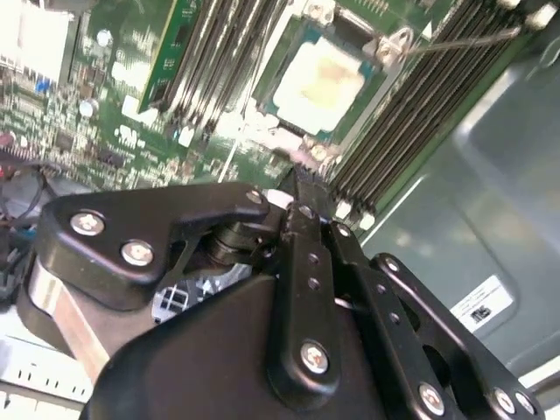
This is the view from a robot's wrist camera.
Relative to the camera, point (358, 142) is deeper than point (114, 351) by 16.8cm.
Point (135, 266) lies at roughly 6.7cm from the camera.
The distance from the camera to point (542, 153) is 16.1cm.
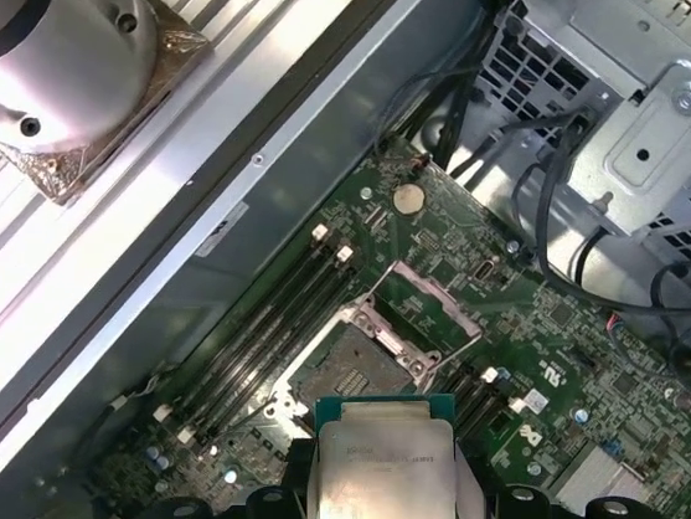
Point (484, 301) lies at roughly 31.2cm from the camera.
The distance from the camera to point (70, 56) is 29.1cm.
